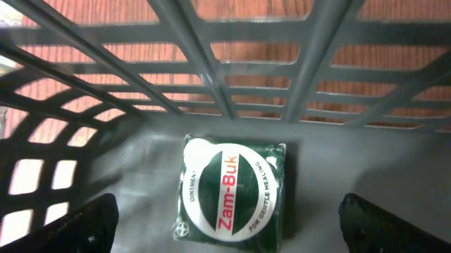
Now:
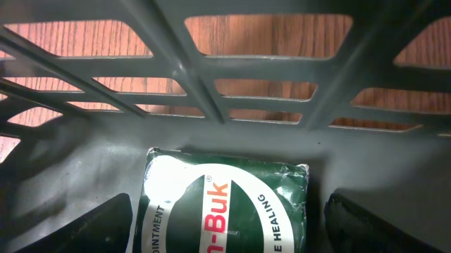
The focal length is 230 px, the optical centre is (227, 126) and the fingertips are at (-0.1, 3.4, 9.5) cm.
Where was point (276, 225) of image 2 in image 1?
[266, 180]
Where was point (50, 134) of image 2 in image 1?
[113, 127]
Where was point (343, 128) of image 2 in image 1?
[309, 122]
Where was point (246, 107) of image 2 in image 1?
[248, 109]
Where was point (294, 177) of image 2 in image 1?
[277, 151]
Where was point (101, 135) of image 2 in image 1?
[147, 128]
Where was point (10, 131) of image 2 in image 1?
[93, 124]
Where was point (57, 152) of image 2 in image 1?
[116, 139]
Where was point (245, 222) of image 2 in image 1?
[247, 179]
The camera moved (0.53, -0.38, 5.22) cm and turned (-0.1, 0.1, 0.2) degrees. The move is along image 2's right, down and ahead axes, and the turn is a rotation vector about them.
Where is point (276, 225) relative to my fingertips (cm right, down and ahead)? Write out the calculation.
Same point in image 1: (266, 180)
Lens distortion: small
Without the rotation = (266, 180) rotated by (0.1, -0.1, -0.2) degrees = (266, 179)
Disparity in y = 179 - 225 = -46 px
Pixels from centre = 179 - 126 = 53 px
Depth = (focal length * move down - pixels from centre * move ahead) / disparity = (230 * (-0.38) - 53 * 5.22) / (-46) = (-87.4 - 276.66) / (-46) = -364.06 / (-46) = 7.9 cm
Right of the camera = (x - centre x) * depth / focal length = (276 - 227) * 7.9 / 230 = 1.7 cm
Down from the camera = (y - centre y) * depth / focal length = (225 - 126) * 7.9 / 230 = 3.4 cm
Offset = (right, down, depth) - fingertips = (1.7, 3.4, 7.9) - (-0.1, 3.4, 9.5) = (1.8, 0.0, -1.6) cm
Between the fingers? yes
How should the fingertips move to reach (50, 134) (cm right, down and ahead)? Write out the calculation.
Same point in image 1: (113, 127)
Lens distortion: small
Without the rotation = (113, 127) rotated by (0.1, -0.1, -0.2) degrees = (113, 127)
Disparity in x = 113 - 50 = 63 px
Pixels from centre = 113 - 227 = -114 px
Depth = (focal length * move right - pixels from centre * move ahead) / disparity = (230 * 0.53 - (-114) * 5.22) / 63 = (121.9 - (-595.08)) / 63 = 716.98 / 63 = 11.4 cm
Right of the camera = (x - centre x) * depth / focal length = (50 - 227) * 11.4 / 230 = -8.8 cm
Down from the camera = (y - centre y) * depth / focal length = (134 - 126) * 11.4 / 230 = 0.4 cm
Offset = (right, down, depth) - fingertips = (-8.8, 0.4, 11.4) - (-0.1, 3.4, 9.5) = (-8.7, -3.0, 1.9) cm
Between the fingers? no
